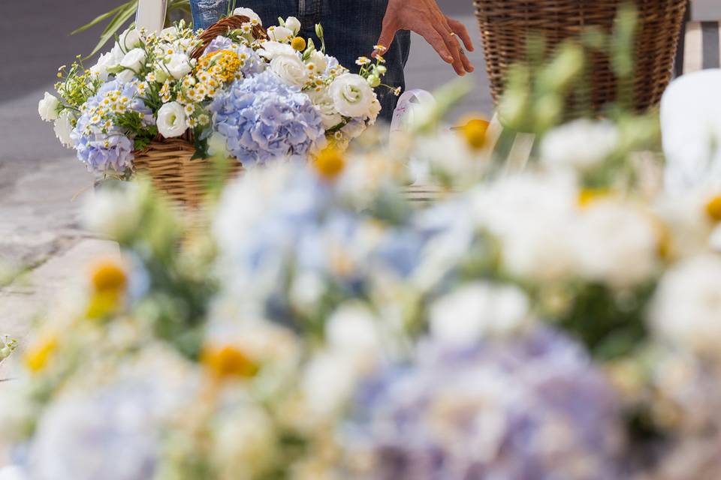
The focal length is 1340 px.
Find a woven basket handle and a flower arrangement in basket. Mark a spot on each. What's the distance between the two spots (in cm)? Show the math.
Woven basket handle: pixel (224, 30), depth: about 209.6 cm
Flower arrangement in basket: pixel (209, 101), depth: about 198.0 cm
Offset across the image: about 12.4 cm
Depth offset = 209.6 - 198.0 = 11.6 cm
Distance = sqrt(offset across the image^2 + depth offset^2) = sqrt(12.4^2 + 11.6^2) = 17.0 cm
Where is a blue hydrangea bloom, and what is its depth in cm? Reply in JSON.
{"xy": [266, 121], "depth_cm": 192.9}
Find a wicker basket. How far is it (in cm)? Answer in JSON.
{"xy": [182, 148], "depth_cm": 195.1}
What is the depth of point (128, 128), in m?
1.981
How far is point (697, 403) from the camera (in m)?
0.981
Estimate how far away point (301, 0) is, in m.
2.504
